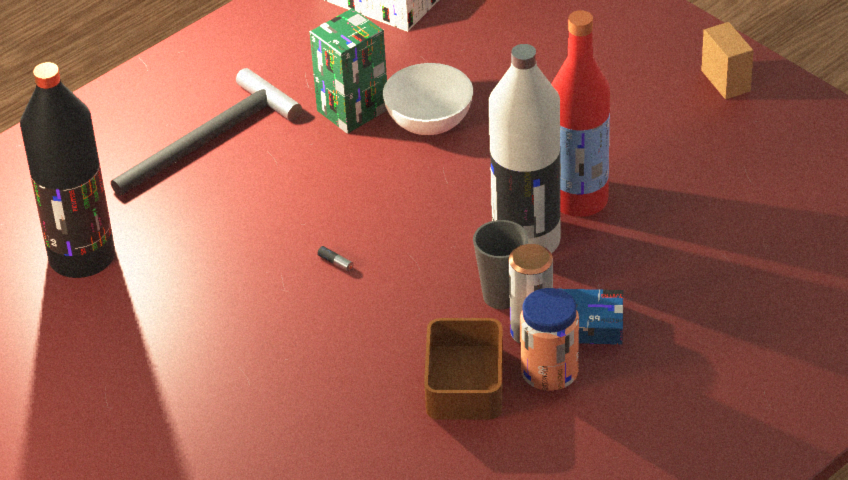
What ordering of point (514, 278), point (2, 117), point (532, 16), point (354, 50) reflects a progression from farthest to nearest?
point (2, 117)
point (532, 16)
point (354, 50)
point (514, 278)

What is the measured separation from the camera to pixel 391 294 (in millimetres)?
3021

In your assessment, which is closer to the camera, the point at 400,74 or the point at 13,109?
the point at 400,74

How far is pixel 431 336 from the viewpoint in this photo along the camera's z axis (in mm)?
2923

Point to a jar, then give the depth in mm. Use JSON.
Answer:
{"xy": [549, 339], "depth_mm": 2820}

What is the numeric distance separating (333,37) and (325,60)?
1.42 inches

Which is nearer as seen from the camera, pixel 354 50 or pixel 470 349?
pixel 470 349

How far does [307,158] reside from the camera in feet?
10.55

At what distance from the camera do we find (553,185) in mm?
2986

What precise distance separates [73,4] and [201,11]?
26.4 cm

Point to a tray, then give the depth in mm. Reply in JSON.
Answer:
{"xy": [464, 369], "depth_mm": 2917}

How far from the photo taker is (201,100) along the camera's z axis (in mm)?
3313

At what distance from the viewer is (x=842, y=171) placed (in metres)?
3.15

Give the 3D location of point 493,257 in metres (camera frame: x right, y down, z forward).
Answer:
(0.085, 0.022, 2.918)

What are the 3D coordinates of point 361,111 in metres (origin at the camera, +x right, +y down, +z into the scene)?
(-0.085, -0.176, 3.243)

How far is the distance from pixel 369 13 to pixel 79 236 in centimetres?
63.3

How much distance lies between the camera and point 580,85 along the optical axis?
297.2 centimetres

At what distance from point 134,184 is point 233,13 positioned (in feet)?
1.29

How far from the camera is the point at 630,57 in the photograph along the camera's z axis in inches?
131.60
